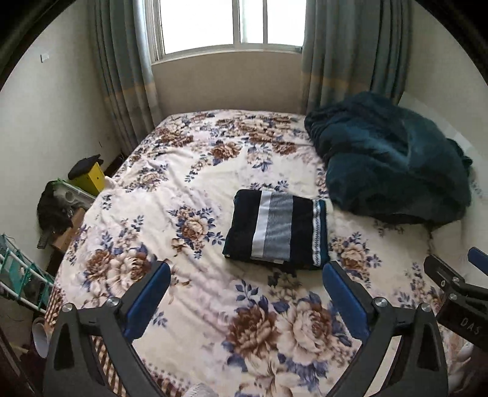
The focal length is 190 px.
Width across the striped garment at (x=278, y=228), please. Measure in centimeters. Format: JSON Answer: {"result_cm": 27.6}
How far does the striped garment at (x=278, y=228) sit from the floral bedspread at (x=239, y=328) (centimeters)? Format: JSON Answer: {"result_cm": 29.1}
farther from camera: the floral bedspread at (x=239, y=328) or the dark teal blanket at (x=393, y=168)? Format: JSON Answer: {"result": "dark teal blanket"}
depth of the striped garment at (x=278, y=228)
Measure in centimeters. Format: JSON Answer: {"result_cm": 51.1}
